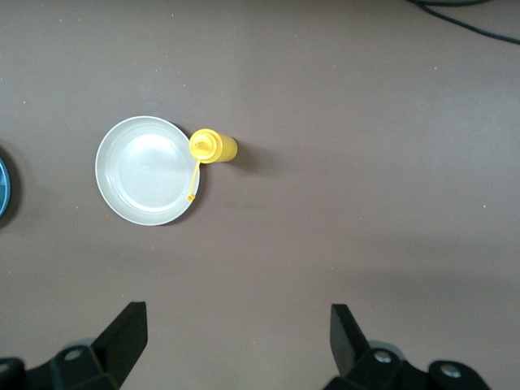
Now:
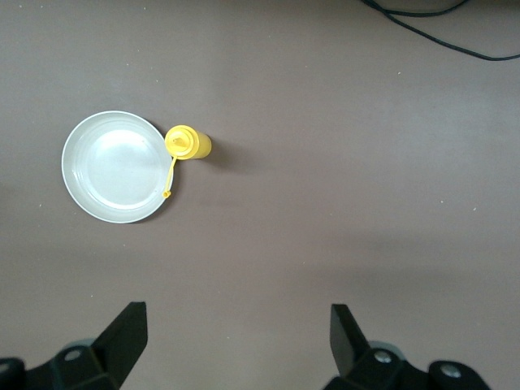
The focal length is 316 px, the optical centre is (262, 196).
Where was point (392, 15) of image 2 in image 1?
[427, 7]
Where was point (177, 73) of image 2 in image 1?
[204, 77]
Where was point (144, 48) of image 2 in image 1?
[172, 53]
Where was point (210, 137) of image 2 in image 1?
[236, 140]
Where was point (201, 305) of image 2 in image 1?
[227, 309]
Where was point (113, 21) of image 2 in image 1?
[143, 29]
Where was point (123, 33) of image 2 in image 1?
[153, 40]
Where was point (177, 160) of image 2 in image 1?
[201, 164]
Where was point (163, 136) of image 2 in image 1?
[188, 140]
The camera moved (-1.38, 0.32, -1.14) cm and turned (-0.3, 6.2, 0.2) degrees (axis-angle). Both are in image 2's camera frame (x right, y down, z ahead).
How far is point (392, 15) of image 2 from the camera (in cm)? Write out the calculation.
Same point in image 1: (427, 7)
Lens distortion: small
With the camera's turn undone = (427, 7) rotated by (0.3, -6.2, -0.2) degrees = (385, 13)
Disparity in x = 385 - 392 = -7 px, too small to triangulate
Depth ~ 53.9 cm
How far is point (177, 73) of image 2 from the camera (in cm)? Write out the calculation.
Same point in image 1: (204, 77)
Lens distortion: small
With the camera's turn undone = (204, 77) rotated by (0.3, -6.2, -0.2) degrees = (167, 72)
Disparity in x = 167 - 177 = -10 px
Pixels from centre = 167 - 262 = -95 px
Depth = (focal length * move right - pixels from centre * move ahead) / disparity = (316 * (-1.38) - (-95) * (-1.14)) / (-10) = (-436.08 - 108.3) / (-10) = -544.38 / (-10) = 54.4 cm
